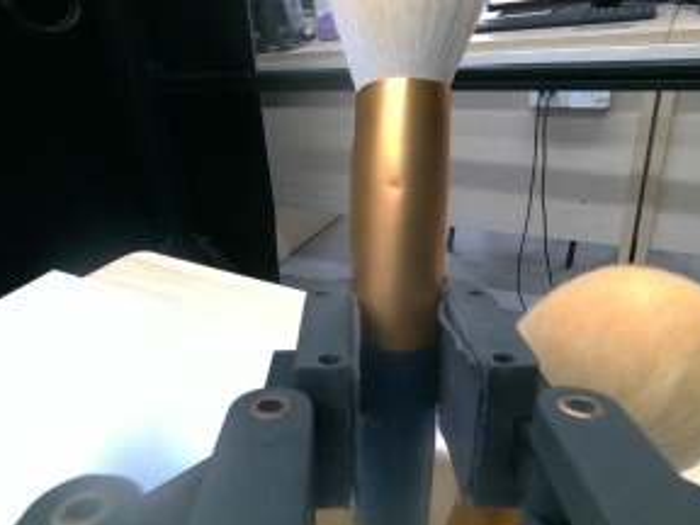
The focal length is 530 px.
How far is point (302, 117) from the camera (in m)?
1.53
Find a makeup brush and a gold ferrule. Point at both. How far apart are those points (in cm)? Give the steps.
Makeup brush: at (402, 35), depth ~ 8.7 cm
Gold ferrule: at (402, 105), depth ~ 8.9 cm
Difference in the image plane ~ 1.1 cm
Depth difference = 8.9 - 8.7 = 0.2 cm
Straight-line distance = sqrt(difference in the image plane**2 + depth difference**2) = sqrt(1.1**2 + 0.2**2) = 1.1 cm
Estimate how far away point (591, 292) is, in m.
0.11
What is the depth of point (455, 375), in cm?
8.7
